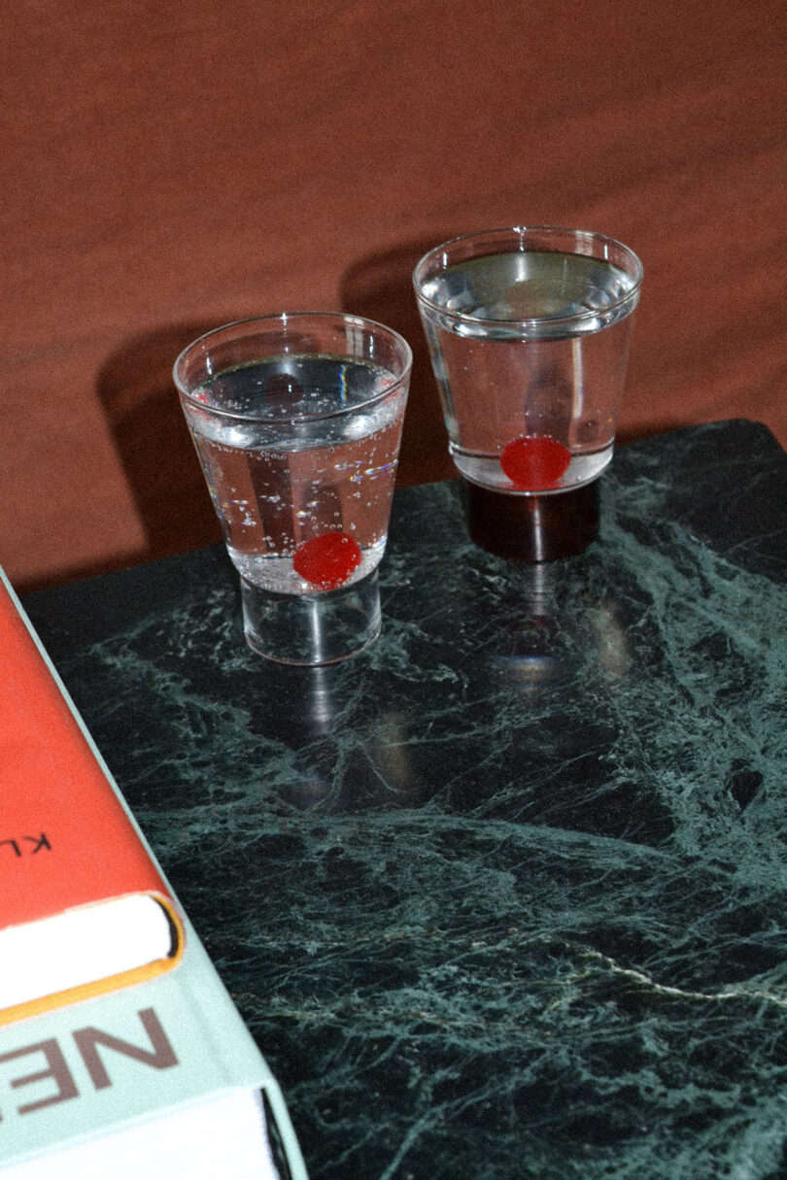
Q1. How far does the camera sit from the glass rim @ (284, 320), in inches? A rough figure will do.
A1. 25

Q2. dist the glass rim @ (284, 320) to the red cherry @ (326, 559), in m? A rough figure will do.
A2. 0.08

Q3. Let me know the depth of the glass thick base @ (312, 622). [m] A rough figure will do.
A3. 0.63

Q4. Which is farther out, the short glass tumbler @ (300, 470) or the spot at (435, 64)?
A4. spot at (435, 64)

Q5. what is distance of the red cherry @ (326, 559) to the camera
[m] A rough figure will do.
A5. 0.60

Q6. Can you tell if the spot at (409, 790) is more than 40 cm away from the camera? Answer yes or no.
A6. yes

